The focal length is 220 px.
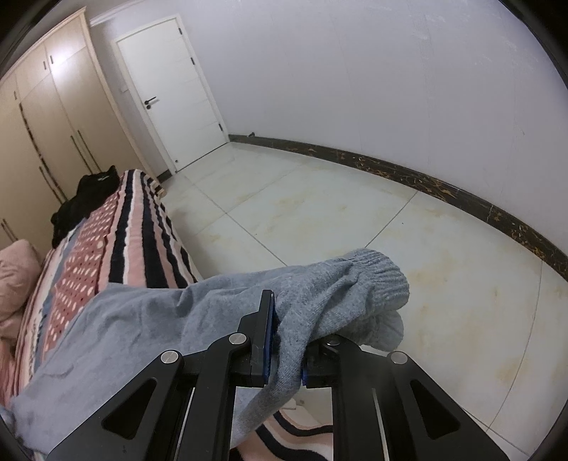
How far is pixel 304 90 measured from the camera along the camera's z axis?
1159 millimetres

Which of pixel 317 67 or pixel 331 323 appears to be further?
pixel 317 67

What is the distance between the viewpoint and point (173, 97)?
1935 millimetres

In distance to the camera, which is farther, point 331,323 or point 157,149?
point 157,149

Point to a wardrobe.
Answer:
[53,124]

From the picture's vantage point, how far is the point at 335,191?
44.68 inches

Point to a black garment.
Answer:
[85,199]

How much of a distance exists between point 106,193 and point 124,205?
13.85 inches

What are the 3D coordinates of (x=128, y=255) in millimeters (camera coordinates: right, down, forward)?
(-263, 25, 316)

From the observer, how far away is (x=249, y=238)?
1.052 metres

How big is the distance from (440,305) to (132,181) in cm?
127.3

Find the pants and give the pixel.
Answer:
(149, 319)

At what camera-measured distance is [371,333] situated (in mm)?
96

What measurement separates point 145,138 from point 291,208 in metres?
2.096

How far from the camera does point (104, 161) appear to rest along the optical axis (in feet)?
4.603

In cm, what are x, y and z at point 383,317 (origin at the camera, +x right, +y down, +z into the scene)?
(5.3, 3.9, 9.6)

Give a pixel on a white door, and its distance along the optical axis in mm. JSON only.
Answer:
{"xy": [174, 92], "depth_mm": 1910}

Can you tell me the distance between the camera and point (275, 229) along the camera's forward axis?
1.043 meters

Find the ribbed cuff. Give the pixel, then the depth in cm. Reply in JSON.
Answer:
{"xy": [380, 277], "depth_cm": 9.6}

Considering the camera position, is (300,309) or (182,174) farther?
(182,174)

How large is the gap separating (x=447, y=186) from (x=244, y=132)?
208.9 cm

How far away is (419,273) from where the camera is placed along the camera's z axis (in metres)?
0.638
